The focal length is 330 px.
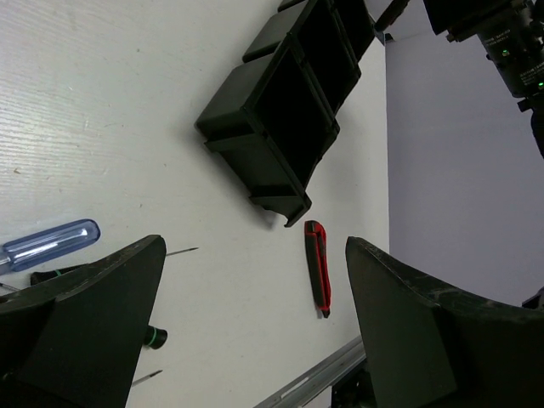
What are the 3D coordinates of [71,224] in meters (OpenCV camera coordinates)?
(-0.142, 0.013, 0.243)

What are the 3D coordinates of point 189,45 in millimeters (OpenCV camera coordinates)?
(-78, -166, 341)

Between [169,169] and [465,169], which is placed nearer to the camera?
[169,169]

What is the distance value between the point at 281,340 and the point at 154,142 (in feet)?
1.024

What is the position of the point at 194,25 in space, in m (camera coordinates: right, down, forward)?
(-0.075, -0.190, 0.345)

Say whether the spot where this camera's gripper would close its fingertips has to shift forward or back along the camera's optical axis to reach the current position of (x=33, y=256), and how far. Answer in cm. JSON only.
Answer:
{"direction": "forward", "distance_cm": 7.2}

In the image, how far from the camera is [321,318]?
544 mm

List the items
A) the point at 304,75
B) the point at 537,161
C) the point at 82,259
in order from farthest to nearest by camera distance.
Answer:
the point at 537,161, the point at 304,75, the point at 82,259

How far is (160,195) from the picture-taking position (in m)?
0.310

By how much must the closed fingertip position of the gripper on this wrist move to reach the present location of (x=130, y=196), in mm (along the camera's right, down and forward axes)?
(-111, -26, 137)

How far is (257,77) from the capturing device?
0.312 m

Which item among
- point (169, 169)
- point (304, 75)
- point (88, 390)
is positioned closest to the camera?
point (88, 390)

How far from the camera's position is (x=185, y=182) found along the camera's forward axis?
334 millimetres

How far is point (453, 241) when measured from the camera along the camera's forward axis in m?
0.791

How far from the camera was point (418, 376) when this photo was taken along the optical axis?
0.080 m

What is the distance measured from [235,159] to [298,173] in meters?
0.115

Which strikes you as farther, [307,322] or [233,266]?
[307,322]

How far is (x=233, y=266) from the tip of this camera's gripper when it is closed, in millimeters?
243

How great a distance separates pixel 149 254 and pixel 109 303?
34mm

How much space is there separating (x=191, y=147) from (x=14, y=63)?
0.510 feet

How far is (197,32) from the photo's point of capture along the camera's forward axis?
34.8 centimetres

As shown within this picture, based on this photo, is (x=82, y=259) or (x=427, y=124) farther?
(x=427, y=124)

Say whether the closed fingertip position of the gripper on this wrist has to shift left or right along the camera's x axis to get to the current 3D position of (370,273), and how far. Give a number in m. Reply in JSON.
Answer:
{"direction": "right", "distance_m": 0.042}

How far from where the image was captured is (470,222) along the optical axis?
77.1cm

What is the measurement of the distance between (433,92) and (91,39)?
801 mm

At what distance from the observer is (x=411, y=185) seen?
0.849m

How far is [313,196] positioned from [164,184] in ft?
0.909
